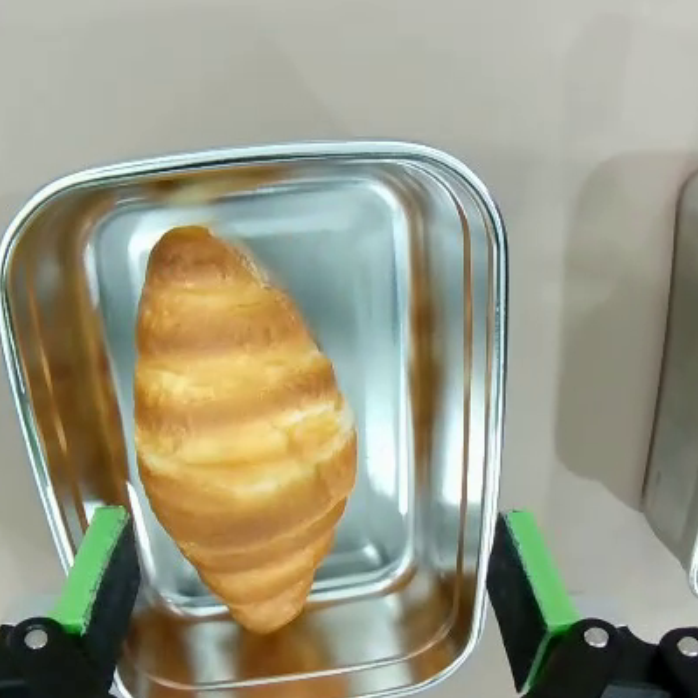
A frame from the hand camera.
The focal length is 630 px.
How wide does the bread measure? Roughly is fine. Write numbers in words.
Answer: seven centimetres
What distance is the bread from the camera at? Roughly is fine. Write numbers in words.
Answer: seventeen centimetres
Could you tell me how far apart the bread at (244, 427) and the open steel airtight container at (488, 349) really are? Roughly is fine. Write numbers in words.
Answer: seven centimetres
